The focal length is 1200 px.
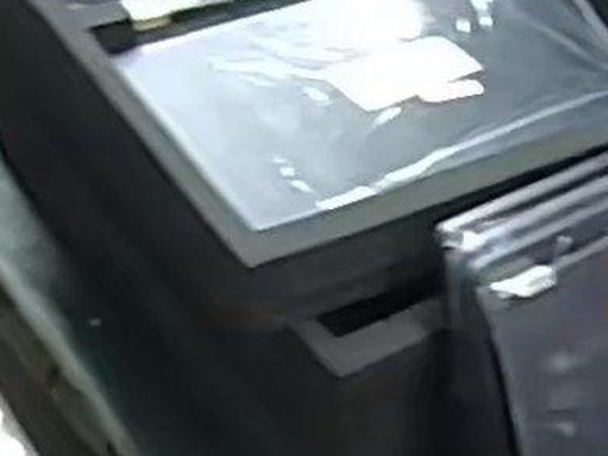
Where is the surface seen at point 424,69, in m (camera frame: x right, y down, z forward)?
(0.062, -0.081, 0.612)

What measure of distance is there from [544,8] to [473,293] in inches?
9.87

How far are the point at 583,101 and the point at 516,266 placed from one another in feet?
0.46

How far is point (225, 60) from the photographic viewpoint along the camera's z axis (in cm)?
60.8

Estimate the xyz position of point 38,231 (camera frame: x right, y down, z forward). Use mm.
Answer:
(-167, 2, 765)

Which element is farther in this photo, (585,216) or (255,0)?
(255,0)

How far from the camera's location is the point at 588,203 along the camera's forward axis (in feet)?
1.62

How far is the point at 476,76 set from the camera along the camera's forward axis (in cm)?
60.9

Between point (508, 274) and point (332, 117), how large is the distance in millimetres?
145

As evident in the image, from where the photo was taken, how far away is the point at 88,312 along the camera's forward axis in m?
0.70

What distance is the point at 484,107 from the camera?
587 mm

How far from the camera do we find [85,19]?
613 millimetres

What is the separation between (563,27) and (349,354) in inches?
9.80

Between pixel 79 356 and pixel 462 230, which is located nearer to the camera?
pixel 462 230

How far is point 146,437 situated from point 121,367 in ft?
0.15

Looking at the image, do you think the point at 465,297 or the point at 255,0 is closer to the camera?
the point at 465,297

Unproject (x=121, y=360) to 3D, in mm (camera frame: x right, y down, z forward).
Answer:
(-101, 74, 674)

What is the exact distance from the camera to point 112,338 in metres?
0.68

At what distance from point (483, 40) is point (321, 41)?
86mm

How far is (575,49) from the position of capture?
62.1cm

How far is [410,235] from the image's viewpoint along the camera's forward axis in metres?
0.49
